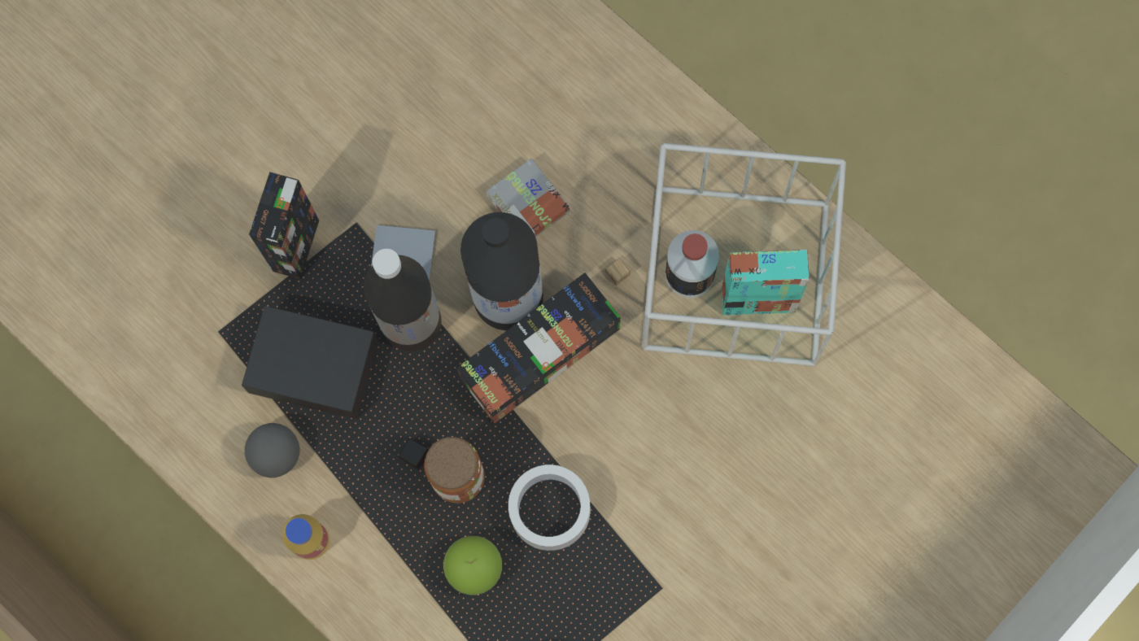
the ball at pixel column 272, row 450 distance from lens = 240 cm
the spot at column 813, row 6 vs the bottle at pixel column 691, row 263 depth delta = 84 cm
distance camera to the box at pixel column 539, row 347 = 242 cm
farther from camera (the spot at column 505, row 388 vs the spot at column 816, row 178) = The spot at column 816, row 178
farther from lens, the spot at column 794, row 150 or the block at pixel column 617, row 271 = The spot at column 794, row 150
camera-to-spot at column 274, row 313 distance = 245 cm
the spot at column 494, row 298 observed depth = 233 cm
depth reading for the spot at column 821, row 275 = 250 cm
